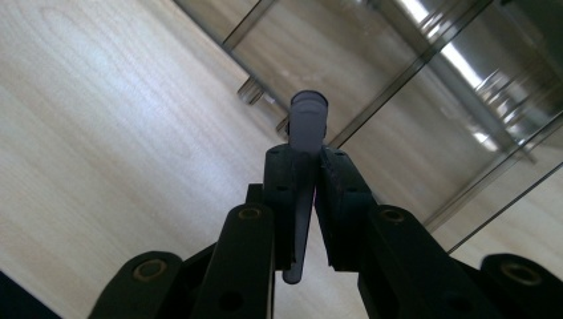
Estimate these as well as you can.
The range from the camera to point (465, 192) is 16.1cm.
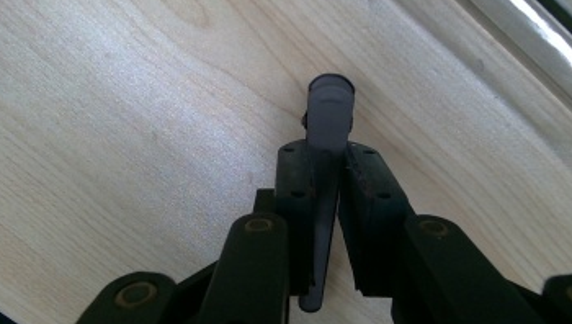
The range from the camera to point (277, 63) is 11.4cm.
